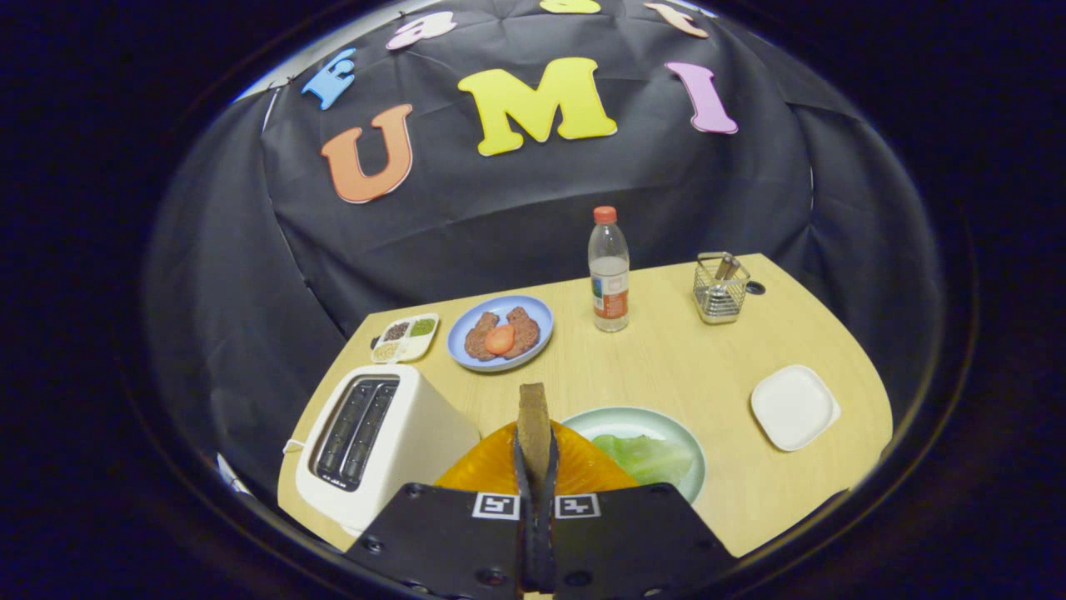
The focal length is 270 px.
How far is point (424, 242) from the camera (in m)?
0.671
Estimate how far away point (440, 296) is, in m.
0.759
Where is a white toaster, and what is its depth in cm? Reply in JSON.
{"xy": [390, 436], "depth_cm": 15.4}
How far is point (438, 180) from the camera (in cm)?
58.5
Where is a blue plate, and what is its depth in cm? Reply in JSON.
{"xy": [501, 305], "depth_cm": 56.3}
